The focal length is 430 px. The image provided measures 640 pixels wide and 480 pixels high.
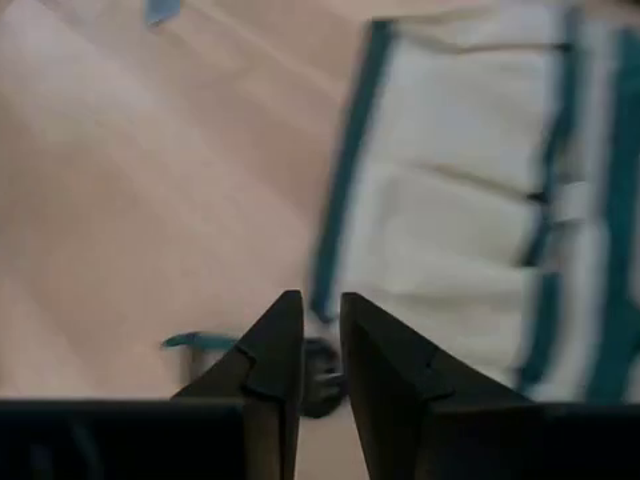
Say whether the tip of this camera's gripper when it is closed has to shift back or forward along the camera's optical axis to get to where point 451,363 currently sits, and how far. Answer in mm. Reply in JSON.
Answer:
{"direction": "back", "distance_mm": 39}

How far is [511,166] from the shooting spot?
0.710 ft

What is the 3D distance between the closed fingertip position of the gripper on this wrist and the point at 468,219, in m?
0.130

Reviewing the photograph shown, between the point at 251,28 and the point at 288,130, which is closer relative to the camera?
the point at 288,130

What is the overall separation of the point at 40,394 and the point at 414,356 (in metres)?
0.329

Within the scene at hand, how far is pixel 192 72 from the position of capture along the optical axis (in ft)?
1.153

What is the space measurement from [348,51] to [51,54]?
0.288 m

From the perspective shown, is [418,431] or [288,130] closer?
[418,431]

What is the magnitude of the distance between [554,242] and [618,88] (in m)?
0.088

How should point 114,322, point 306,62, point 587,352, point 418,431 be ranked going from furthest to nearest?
1. point 306,62
2. point 114,322
3. point 587,352
4. point 418,431

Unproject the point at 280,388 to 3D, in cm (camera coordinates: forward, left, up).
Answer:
(6.2, 0.6, -2.1)

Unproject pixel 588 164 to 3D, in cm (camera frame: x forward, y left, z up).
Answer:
(22.0, -13.0, 3.7)

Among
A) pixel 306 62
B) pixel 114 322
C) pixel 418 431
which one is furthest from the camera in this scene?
pixel 306 62

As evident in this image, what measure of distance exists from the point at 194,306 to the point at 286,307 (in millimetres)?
220

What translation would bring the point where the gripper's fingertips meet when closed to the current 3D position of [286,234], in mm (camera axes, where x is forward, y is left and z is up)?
(188, 25, 22)

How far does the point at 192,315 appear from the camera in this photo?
29.4cm

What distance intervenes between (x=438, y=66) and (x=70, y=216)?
295mm

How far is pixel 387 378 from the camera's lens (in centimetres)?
7.2

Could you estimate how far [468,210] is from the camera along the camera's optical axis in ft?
0.708

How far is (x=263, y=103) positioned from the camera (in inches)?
12.97

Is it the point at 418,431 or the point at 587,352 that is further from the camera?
the point at 587,352

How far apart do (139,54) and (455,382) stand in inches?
15.70

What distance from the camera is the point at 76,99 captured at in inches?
14.55

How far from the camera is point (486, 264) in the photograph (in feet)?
0.709

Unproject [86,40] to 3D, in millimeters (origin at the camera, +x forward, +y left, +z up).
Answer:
(387, 220, 188)

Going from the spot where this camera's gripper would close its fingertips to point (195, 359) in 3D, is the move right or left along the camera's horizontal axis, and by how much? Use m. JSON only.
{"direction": "left", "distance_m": 0.085}

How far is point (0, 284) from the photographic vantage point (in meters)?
0.331
